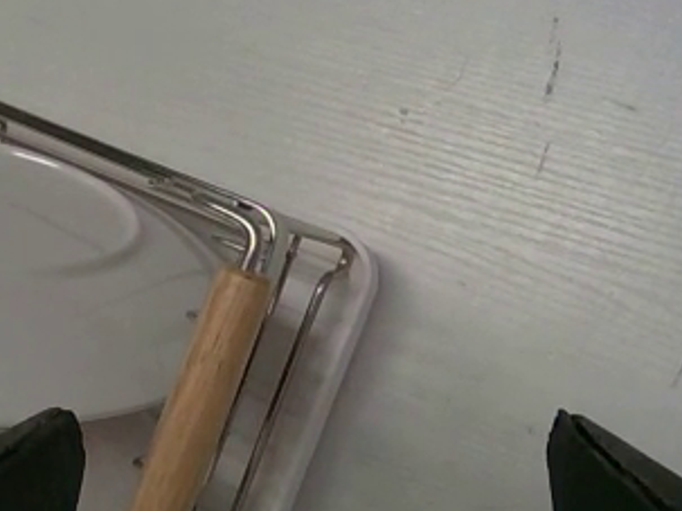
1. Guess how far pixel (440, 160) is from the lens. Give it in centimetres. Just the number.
38.7
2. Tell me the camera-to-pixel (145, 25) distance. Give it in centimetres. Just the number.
43.1
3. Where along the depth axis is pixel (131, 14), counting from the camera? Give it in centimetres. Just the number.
43.3
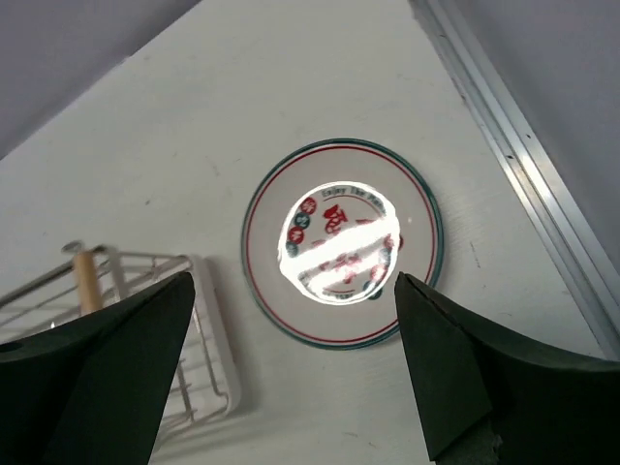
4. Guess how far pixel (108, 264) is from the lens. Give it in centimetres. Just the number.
31.5
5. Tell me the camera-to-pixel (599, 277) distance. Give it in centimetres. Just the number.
30.5
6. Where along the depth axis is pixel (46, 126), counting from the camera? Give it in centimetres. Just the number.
59.7
